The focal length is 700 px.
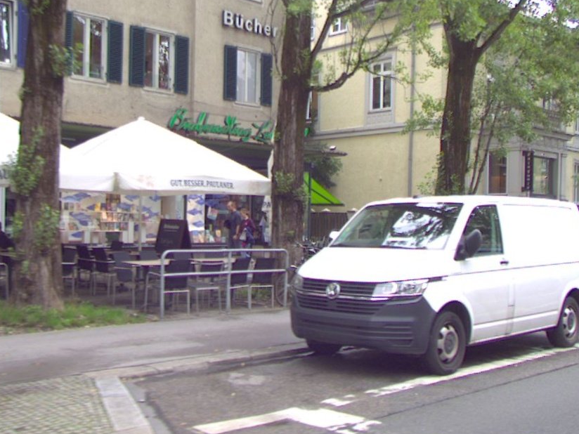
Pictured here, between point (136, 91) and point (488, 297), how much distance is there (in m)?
13.2

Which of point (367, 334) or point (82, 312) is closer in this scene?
point (367, 334)

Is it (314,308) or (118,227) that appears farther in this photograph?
(118,227)

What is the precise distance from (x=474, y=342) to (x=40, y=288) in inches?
232

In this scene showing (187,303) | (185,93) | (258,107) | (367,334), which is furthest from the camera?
(258,107)

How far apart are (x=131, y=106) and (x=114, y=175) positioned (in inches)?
301

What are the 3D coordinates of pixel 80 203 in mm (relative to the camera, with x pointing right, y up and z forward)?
(-5540, 353, 17971)

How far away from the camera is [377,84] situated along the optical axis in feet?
119

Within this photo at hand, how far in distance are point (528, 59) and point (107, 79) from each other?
10.2 m

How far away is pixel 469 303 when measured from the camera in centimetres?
783

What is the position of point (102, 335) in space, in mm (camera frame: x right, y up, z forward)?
(-2379, -1449, 8615)

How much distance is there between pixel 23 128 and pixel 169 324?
348cm

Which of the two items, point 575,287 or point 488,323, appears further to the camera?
point 575,287

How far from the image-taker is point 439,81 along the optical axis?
3006cm

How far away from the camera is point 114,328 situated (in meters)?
9.14

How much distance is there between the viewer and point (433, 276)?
7.49 m

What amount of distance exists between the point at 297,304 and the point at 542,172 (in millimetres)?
30986

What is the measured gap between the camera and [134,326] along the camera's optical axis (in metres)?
9.36

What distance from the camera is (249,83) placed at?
21883 millimetres

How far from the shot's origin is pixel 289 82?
1390 centimetres

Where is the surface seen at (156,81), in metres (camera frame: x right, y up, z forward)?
(-3.78, 3.69, 19.49)

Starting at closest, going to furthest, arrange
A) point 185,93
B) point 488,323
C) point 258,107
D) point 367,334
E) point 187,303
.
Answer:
point 367,334 → point 488,323 → point 187,303 → point 185,93 → point 258,107

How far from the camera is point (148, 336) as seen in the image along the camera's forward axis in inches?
341
